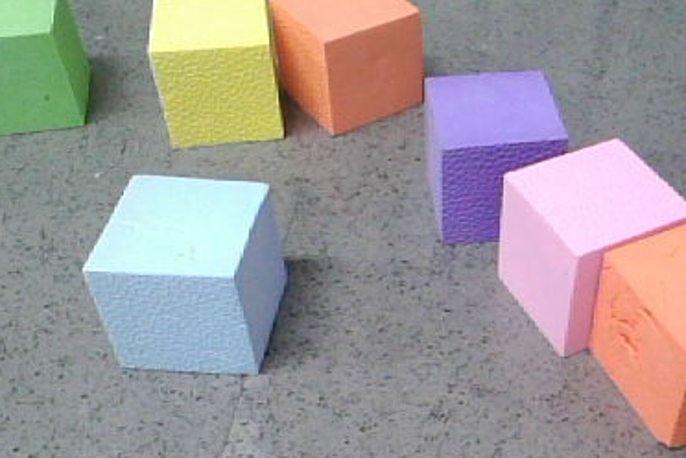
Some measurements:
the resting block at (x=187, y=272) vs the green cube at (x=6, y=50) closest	resting block
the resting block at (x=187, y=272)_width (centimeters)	8.9
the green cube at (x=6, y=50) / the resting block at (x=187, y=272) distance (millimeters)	214
